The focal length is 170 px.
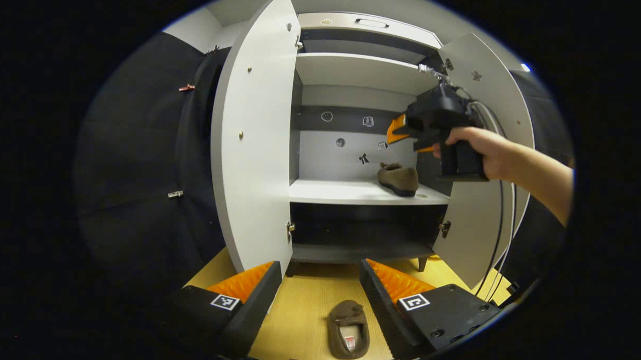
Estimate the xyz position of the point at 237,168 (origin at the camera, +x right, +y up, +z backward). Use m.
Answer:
(-0.093, 0.015, -0.172)

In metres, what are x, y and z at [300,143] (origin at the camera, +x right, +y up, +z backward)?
(-0.077, 0.165, -0.640)

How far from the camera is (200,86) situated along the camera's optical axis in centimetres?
68.4

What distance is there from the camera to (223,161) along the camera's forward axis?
14.5 cm

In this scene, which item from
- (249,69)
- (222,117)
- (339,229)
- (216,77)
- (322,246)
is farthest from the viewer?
(216,77)

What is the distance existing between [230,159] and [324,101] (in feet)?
1.86

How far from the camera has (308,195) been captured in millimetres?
411

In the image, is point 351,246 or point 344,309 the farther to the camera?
point 351,246

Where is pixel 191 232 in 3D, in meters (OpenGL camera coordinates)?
(-0.791, -0.360, -0.754)

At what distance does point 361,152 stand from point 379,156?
0.258ft

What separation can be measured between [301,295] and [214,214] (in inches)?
30.87

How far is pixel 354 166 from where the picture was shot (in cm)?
65.6

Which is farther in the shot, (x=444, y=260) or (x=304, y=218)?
(x=304, y=218)

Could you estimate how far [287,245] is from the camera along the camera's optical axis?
38.5cm

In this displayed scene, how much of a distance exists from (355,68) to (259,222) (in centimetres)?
55.4

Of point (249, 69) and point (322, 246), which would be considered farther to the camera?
point (322, 246)

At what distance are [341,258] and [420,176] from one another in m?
0.47

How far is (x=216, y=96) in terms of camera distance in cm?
12.7

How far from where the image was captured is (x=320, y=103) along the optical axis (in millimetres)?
605

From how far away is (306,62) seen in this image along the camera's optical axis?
1.280ft

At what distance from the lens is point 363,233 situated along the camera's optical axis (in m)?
0.56

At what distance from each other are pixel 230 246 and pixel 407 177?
1.369 ft

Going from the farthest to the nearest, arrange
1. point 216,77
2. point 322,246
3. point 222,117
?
point 216,77 > point 322,246 > point 222,117
